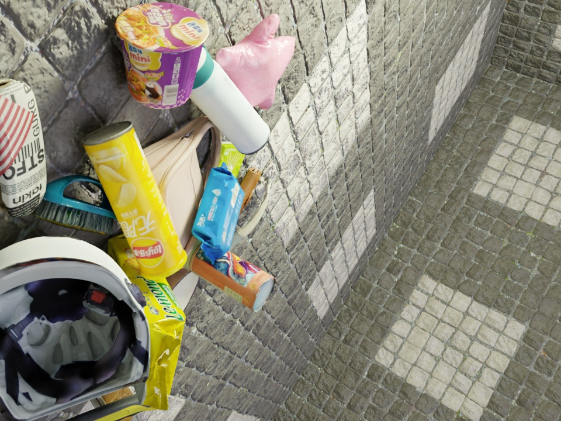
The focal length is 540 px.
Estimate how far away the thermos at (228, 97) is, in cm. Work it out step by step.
Opposite edges: (197, 65), (265, 144)
True span across the view ~ 16.1 cm
Span in the image = sqrt((265 - 197)**2 + (144 - 65)**2) = 104 px
Distance = focal length * true span / span in the image = 540 * 16.1 / 104 = 83.6 cm
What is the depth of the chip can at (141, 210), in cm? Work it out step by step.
Opposite edges: (105, 126), (169, 276)
True span across the view ~ 22.1 cm
Span in the image = sqrt((169 - 105)**2 + (276 - 126)**2) = 163 px
Distance = focal length * true span / span in the image = 540 * 22.1 / 163 = 73.2 cm
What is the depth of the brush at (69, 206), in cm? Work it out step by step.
Opposite edges: (34, 212), (114, 212)
True span across the view ~ 10.7 cm
Span in the image = 114 - 34 = 80 px
Distance = focal length * true span / span in the image = 540 * 10.7 / 80 = 72.2 cm
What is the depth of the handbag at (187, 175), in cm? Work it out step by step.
Opposite edges: (148, 145), (189, 249)
True span across the view ~ 18.4 cm
Span in the image = sqrt((189 - 148)**2 + (249 - 145)**2) = 112 px
Distance = focal length * true span / span in the image = 540 * 18.4 / 112 = 88.7 cm
